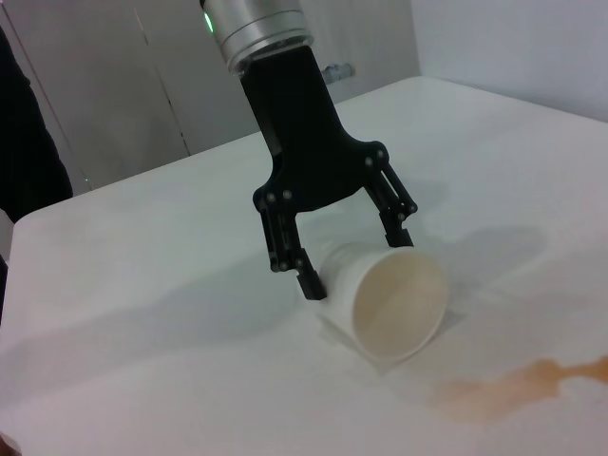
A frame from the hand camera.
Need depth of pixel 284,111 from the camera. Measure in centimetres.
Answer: Estimated at 32.6 centimetres.
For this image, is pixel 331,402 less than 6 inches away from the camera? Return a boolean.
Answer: False
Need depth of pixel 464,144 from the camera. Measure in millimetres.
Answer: Close to 628 millimetres.
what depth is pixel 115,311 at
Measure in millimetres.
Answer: It's roughly 487 millimetres from the lens.
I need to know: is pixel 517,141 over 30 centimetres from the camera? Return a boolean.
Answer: True
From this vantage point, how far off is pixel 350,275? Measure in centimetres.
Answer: Roughly 34.9 centimetres from the viewpoint.
